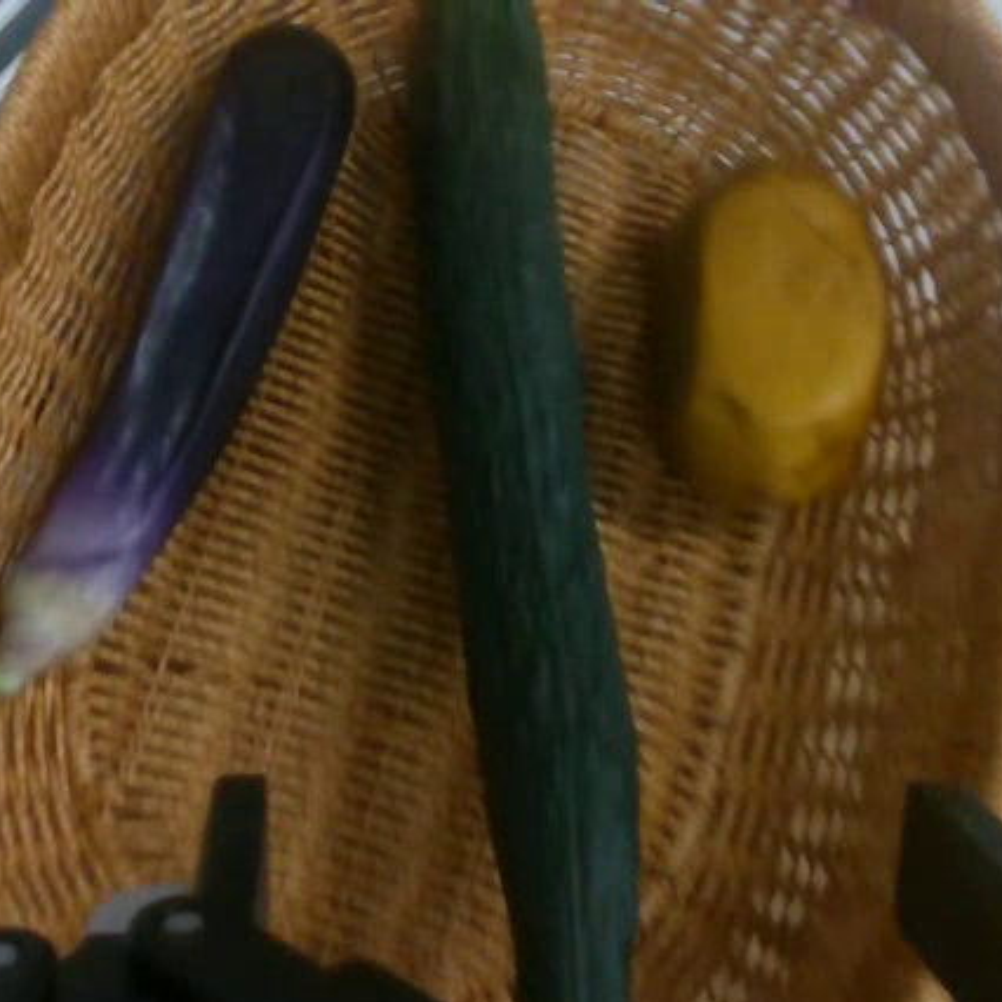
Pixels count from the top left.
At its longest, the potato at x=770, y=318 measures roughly 0.085 metres.
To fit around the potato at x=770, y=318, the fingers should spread 0.054 metres.
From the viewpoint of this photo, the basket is 0.356 metres away.
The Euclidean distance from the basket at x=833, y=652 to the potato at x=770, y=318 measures 0.084 metres.
